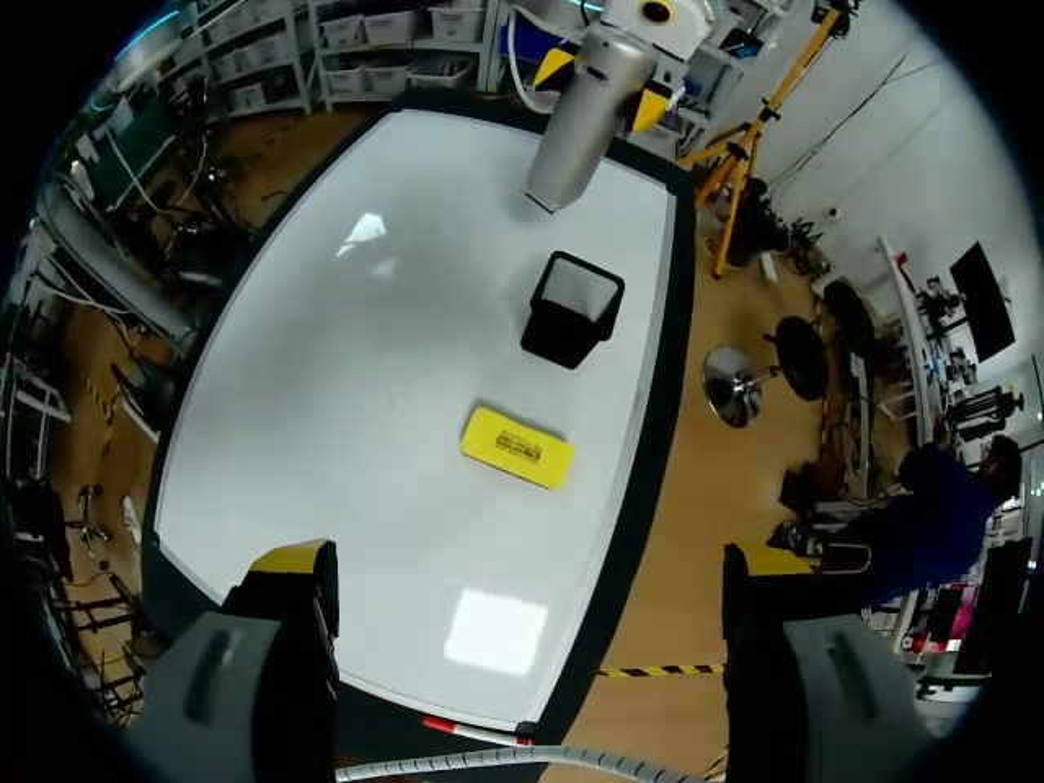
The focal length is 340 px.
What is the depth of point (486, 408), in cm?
34.0
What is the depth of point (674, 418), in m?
0.41
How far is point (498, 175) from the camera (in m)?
0.46
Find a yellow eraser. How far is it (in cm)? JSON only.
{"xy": [498, 441], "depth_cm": 33.3}
